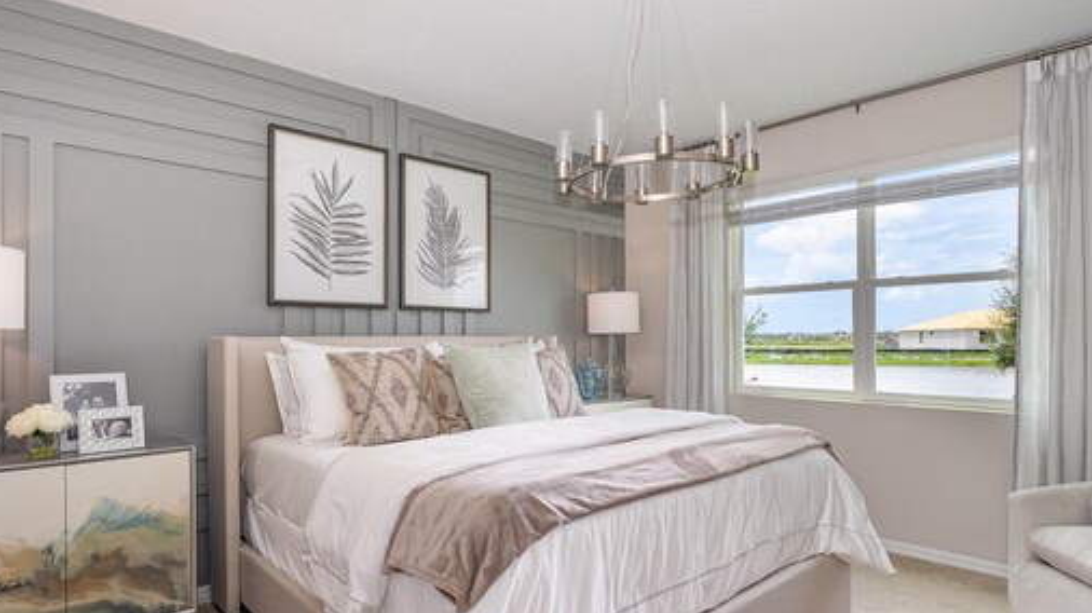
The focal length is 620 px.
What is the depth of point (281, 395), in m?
2.826
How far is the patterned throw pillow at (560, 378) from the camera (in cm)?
329.7
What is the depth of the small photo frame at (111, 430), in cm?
235.0
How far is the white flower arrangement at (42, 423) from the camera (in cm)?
217.4
